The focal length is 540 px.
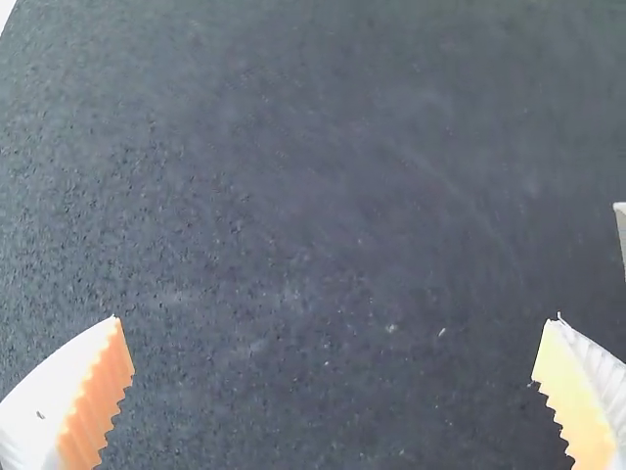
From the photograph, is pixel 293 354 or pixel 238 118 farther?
pixel 238 118

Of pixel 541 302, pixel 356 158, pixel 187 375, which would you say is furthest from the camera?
pixel 356 158

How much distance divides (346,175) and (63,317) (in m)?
0.175

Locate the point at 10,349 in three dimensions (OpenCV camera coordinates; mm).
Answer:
(-186, 59, 246)

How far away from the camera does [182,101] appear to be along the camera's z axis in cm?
30.2

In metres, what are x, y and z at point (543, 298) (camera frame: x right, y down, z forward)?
(0.111, 0.029, 0.272)

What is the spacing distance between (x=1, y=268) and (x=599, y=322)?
349mm

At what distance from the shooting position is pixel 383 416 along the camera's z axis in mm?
249

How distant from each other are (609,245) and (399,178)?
134 mm

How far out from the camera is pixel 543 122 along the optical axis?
0.311 m

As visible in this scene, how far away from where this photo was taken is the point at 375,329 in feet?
0.863

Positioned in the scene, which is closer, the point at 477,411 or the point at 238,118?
the point at 477,411

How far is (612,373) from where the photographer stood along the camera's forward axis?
3.96 inches

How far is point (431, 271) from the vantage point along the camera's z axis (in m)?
0.274

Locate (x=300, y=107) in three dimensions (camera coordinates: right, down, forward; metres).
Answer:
(-0.021, -0.079, 0.303)

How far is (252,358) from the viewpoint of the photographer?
25.5cm

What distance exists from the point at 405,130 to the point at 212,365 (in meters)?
0.166

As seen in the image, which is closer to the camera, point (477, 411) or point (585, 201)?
point (477, 411)

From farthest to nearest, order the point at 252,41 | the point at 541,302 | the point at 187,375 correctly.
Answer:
the point at 252,41
the point at 541,302
the point at 187,375

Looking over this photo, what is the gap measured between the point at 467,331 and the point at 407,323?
3.1 cm

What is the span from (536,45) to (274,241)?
229 millimetres

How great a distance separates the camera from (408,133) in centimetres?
30.1

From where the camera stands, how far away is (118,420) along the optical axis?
0.785 feet
